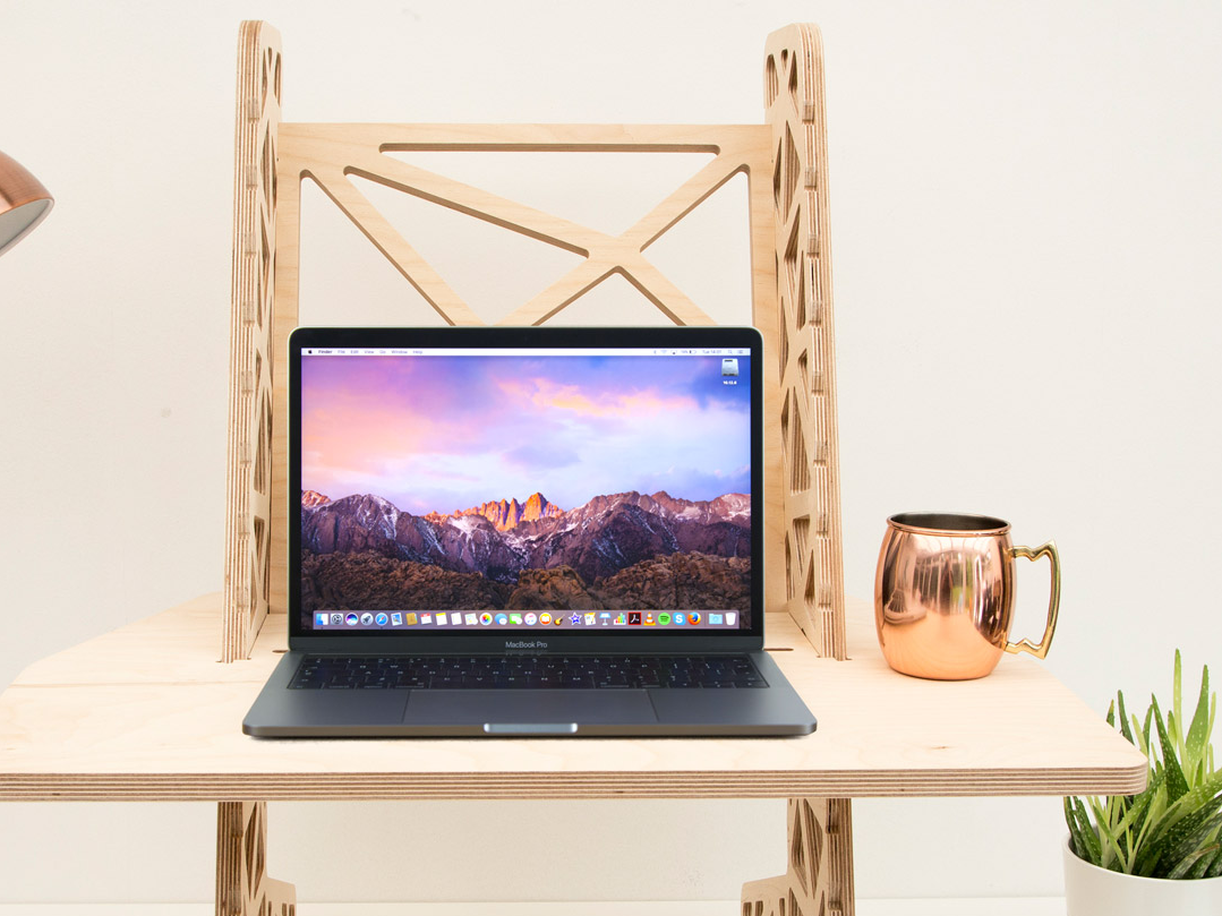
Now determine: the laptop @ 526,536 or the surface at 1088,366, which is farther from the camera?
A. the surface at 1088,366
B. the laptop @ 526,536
A

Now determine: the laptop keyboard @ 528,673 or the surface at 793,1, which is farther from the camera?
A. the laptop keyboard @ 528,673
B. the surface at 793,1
B

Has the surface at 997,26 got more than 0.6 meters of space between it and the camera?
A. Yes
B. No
A

